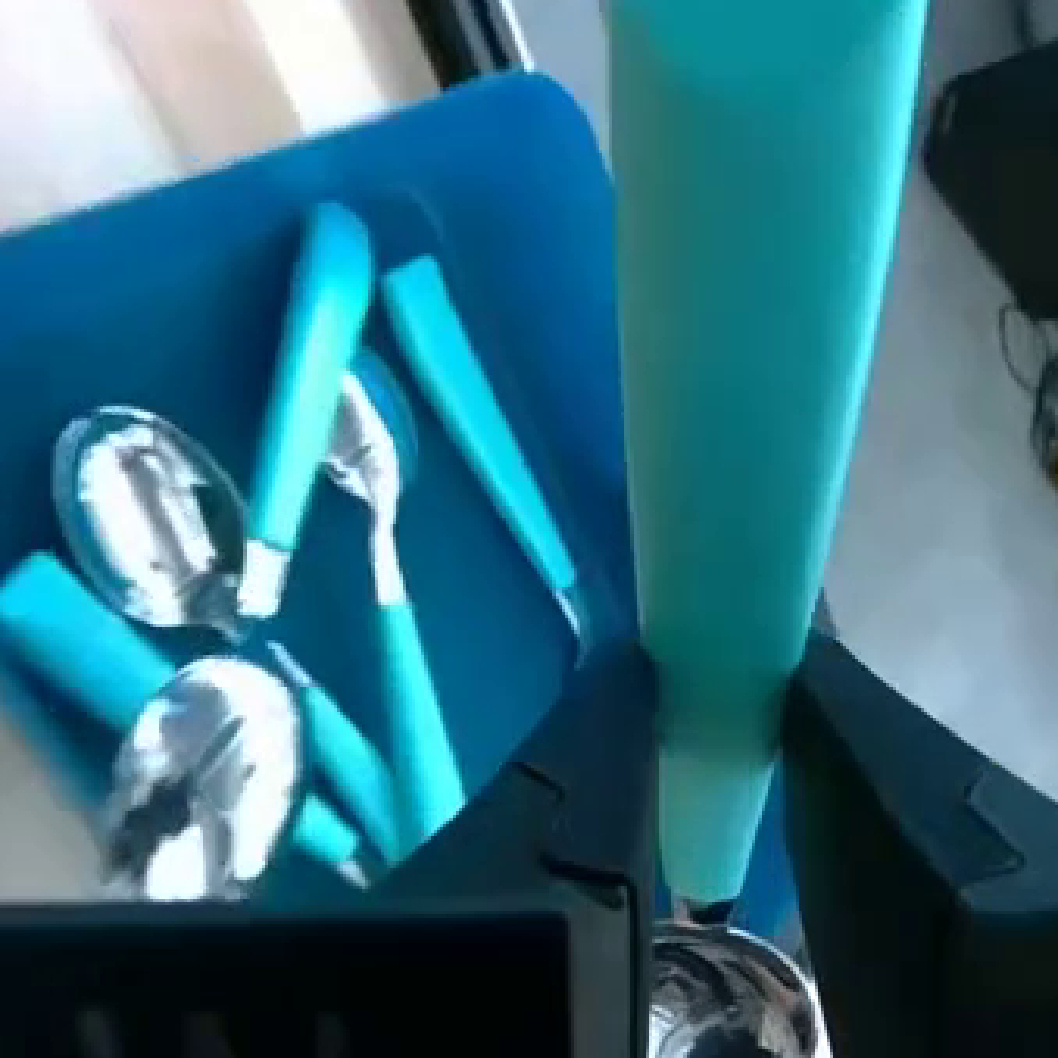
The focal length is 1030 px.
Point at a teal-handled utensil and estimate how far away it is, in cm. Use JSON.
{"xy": [416, 294], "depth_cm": 29.2}
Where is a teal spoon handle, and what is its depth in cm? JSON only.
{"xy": [422, 753], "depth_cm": 27.8}
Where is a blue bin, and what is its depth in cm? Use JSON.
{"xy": [110, 307], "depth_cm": 24.4}
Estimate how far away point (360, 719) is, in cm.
28.5
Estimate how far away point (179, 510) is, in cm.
23.3
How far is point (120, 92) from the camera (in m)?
0.251
